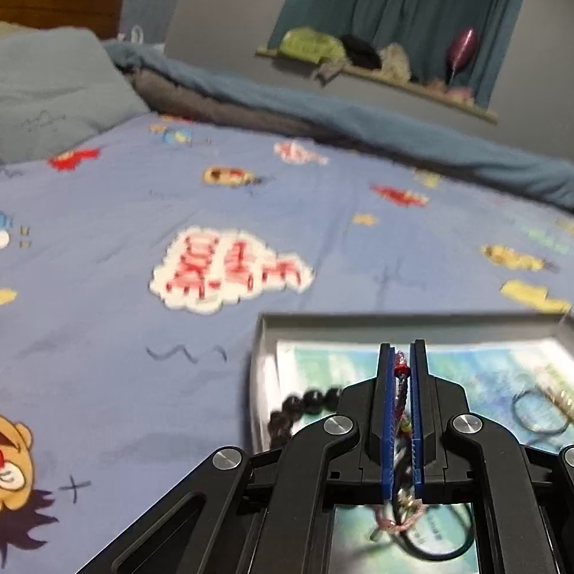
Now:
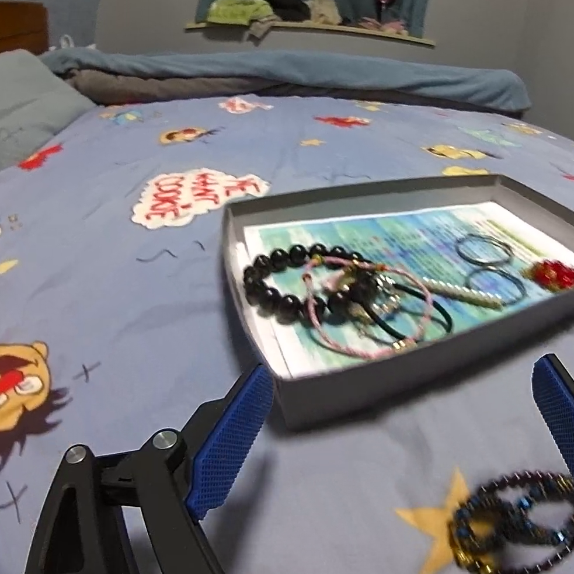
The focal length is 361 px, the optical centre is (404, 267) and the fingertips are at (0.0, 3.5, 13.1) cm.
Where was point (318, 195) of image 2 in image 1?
[370, 321]
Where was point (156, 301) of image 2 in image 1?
[163, 423]
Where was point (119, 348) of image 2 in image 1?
[113, 473]
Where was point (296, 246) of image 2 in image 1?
[336, 387]
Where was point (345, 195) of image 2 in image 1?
[401, 324]
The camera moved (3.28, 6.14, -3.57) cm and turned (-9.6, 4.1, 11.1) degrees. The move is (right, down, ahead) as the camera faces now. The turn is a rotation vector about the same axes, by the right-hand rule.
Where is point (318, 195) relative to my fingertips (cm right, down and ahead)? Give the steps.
Same point in image 1: (370, 321)
Lens distortion: small
Without the rotation = (370, 321) rotated by (9.6, -4.1, -11.1) degrees = (350, 269)
Disparity in y = 269 − 195 = 74 px
Pixels from centre = 269 − 267 = 2 px
Depth = (focal length × move down − pixels from centre × move ahead) ÷ disparity = (361 × 6.14 − 2 × (-3.57)) ÷ 74 = (2216.54 − (-7.14)) ÷ 74 = 2223.68 ÷ 74 = 30.0 cm
Right of the camera ≈ -7.4 cm
Down from the camera ≈ -6.1 cm
Offset = (right, down, depth) − fingertips = (-7.4, -6.1, 30.0) − (0.0, 3.5, 13.1) = (-7.4, -9.6, 16.9) cm
Between the fingers? no
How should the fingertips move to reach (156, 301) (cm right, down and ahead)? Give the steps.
Same point in image 1: (163, 423)
Lens distortion: too large to triangulate
Estimated depth ≈ 18.8 cm
Right of the camera ≈ -15.6 cm
Down from the camera ≈ 2.2 cm
Offset = (right, down, depth) − fingertips = (-15.6, 2.2, 18.8) − (0.0, 3.5, 13.1) = (-15.6, -1.3, 5.7) cm
Between the fingers? no
